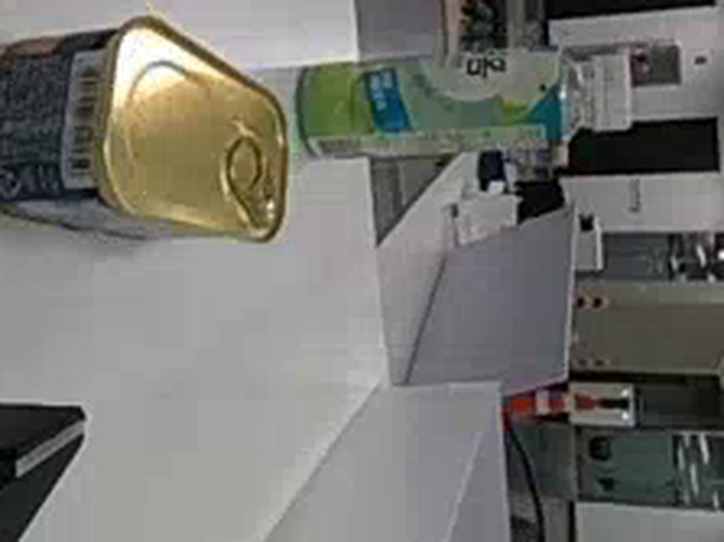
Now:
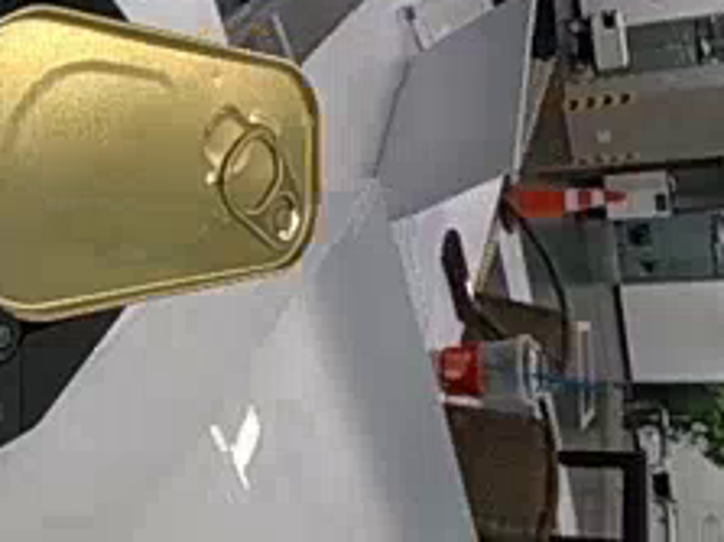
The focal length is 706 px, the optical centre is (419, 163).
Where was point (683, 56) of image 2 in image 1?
[653, 268]
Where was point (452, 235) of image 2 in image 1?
hidden
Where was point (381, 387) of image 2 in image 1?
out of view
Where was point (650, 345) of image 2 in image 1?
out of view
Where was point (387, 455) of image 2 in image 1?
out of view
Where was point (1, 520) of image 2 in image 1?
out of view
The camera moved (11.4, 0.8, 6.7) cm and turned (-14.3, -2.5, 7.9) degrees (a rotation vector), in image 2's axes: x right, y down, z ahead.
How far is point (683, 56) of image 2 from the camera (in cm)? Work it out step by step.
In image 1: (653, 268)
Lens distortion: small
With the camera's turn undone = (653, 268) rotated by (14.3, 2.5, -7.9) degrees = (688, 56)
Shift in x = 688 − 683 = 5 px, too small to triangulate
Depth by eye ≈ 1078.4 cm
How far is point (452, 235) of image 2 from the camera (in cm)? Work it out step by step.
In image 1: hidden, so can't triangulate
Depth by eye ≈ 124.1 cm
